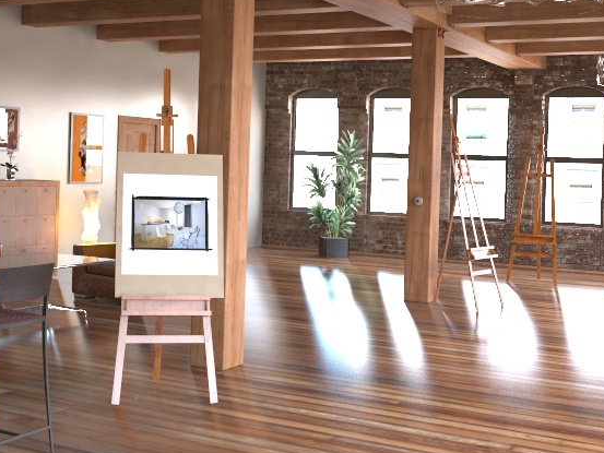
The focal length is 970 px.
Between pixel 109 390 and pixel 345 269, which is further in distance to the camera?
pixel 345 269

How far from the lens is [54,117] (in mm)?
12308

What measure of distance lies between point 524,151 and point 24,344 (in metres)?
9.69

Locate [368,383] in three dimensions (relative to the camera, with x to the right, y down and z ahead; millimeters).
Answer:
(461, 1094, 6871)

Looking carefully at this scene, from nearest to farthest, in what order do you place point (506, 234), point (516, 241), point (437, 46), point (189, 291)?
1. point (189, 291)
2. point (437, 46)
3. point (516, 241)
4. point (506, 234)

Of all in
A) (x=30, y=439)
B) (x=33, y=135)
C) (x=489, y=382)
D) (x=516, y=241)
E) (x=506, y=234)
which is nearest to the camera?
(x=30, y=439)

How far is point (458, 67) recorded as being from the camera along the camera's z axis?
15638mm

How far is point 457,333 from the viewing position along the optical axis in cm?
909

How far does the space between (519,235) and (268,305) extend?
4.46 m

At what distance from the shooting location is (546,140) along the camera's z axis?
15.3m

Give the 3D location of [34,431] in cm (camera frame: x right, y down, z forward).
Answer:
(-134, 102, 484)

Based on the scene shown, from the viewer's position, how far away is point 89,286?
10233 millimetres

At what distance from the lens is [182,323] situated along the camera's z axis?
900 cm

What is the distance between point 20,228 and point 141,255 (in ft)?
18.6

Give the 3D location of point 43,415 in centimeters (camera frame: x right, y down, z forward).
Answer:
(-152, 111, 568)

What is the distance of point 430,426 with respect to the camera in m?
5.83

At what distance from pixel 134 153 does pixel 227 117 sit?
3.06ft

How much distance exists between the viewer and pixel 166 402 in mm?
6109

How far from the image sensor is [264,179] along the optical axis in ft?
57.0

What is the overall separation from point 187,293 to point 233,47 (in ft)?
6.18

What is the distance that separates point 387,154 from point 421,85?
5.57 meters

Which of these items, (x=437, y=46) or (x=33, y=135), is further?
(x=33, y=135)

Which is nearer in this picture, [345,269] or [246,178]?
[246,178]
